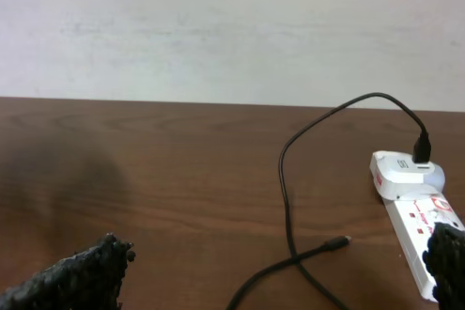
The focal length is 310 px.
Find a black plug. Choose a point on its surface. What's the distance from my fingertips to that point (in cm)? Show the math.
Where the fingertips would meet: pixel (266, 259), depth ≈ 9.5 cm
Black plug: pixel (421, 157), depth ≈ 33.2 cm
Forward = object depth − fingertip depth = 33.2 − 9.5 = 23.7 cm
Right of the fingertips ≈ 16.9 cm
Down from the fingertips ≈ -2.4 cm
Straight-line distance = √(forward² + right² + down²) = √(23.7² + 16.9² + (-2.4)²) = 29.2 cm
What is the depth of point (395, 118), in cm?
55.5
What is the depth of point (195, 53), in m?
0.574
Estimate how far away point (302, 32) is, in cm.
54.3
